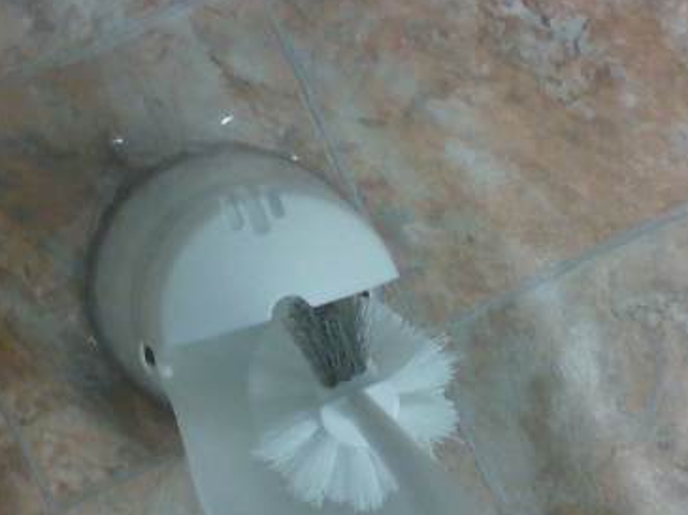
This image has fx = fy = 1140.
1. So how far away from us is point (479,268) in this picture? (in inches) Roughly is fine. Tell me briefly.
Roughly 23 inches.
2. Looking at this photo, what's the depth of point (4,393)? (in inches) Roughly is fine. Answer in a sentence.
That's 22 inches.
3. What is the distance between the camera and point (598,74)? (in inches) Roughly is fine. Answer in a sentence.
Its depth is about 23 inches.
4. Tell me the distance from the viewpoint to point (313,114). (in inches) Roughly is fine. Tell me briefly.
Close to 22 inches.
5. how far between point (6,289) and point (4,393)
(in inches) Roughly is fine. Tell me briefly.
approx 2 inches
